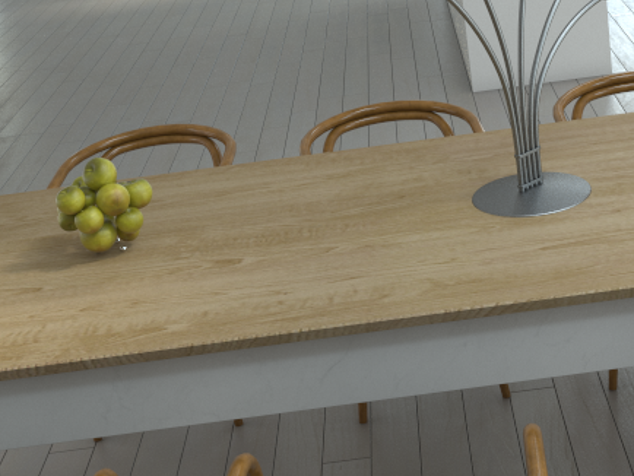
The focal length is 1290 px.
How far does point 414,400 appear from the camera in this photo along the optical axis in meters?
3.69

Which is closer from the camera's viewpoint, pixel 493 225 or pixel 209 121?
pixel 493 225

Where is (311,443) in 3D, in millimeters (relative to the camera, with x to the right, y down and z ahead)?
(-11, 559, 3569)

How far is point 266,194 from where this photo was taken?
310 centimetres

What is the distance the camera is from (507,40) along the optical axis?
6313 millimetres

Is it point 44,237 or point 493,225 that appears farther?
point 44,237

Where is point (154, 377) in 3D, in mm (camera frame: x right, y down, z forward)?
(-303, 261, 2482)

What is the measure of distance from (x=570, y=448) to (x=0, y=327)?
59.2 inches

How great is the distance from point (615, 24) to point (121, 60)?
3052mm

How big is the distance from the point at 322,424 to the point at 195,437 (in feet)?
1.19

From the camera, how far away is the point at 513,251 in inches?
101

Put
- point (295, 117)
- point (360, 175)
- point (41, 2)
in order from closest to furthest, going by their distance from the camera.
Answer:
point (360, 175)
point (295, 117)
point (41, 2)

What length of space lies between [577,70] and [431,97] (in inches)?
29.2

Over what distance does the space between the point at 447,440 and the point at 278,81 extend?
4000 millimetres

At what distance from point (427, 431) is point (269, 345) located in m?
1.23

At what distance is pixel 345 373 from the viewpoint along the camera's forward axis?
247 centimetres

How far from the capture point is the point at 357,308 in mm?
2436

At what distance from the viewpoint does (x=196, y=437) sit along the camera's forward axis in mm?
3705

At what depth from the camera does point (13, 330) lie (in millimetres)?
2597

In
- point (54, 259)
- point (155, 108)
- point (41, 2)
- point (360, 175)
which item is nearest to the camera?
point (54, 259)

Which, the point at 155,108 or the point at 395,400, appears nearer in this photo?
the point at 395,400

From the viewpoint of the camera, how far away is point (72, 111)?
7.20 m

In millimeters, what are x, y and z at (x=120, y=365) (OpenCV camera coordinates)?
(-364, 238, 2474)
